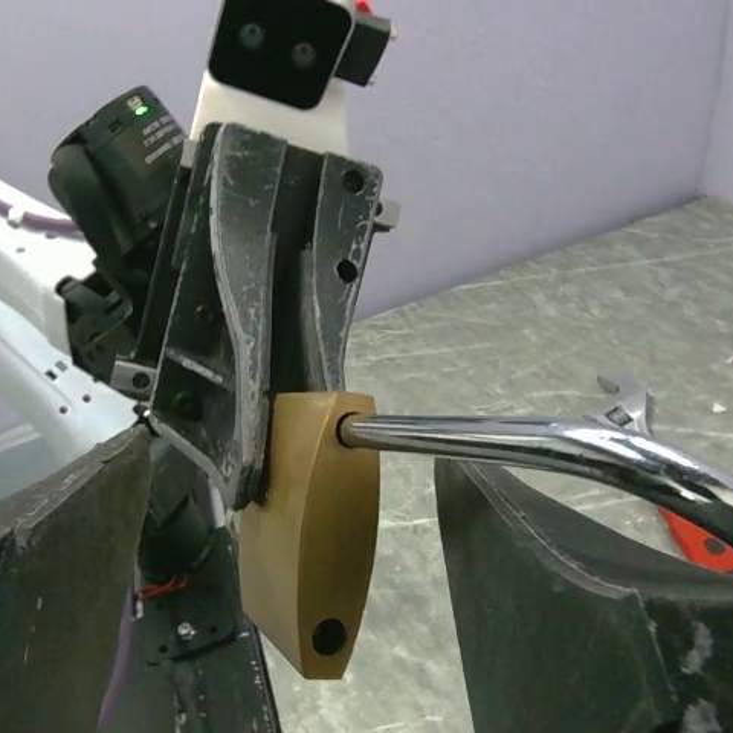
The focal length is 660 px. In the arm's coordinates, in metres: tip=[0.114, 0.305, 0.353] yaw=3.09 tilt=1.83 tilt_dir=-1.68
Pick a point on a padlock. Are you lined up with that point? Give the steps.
Padlock: at (313, 533)
Going straight down, the gripper lands at: (290, 446)
Offset right in the picture ≈ 0.004 m
Offset up in the picture ≈ -0.023 m
Picture right, in the arm's axes = (cos(yaw), sin(yaw)) = (cos(3.09), sin(3.09)) = (-0.999, 0.052)
Picture up, in the arm's axes = (-sin(yaw), cos(yaw)) = (-0.052, -0.999)
Move = offset right × picture right + offset up × picture up = 0.004 × (-0.999, 0.052) + (-0.023) × (-0.052, -0.999) = (-0.003, 0.023) m
Goal = tip + move = (0.114, 0.305) + (-0.003, 0.023) = (0.111, 0.328) m
Distance to move = √((-0.003)² + 0.023²) = 0.023 m
Lined up (within 0.02 m)? 0.023 ≥ 0.02, so no
